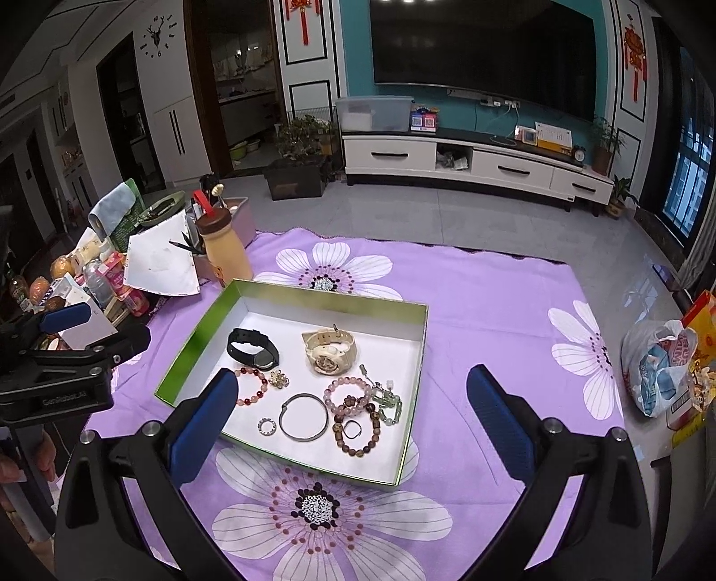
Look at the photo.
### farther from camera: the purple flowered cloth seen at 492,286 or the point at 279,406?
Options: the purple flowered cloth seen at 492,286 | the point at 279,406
the purple flowered cloth seen at 492,286

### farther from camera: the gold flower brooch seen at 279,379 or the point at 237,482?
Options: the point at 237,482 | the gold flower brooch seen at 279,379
the gold flower brooch seen at 279,379

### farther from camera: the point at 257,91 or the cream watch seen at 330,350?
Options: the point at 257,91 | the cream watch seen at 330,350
the point at 257,91

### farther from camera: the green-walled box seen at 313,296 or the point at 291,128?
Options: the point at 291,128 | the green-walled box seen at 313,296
the point at 291,128

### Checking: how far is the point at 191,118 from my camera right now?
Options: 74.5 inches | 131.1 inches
74.5 inches

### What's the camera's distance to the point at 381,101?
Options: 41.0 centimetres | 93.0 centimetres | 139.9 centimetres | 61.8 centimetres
139.9 centimetres

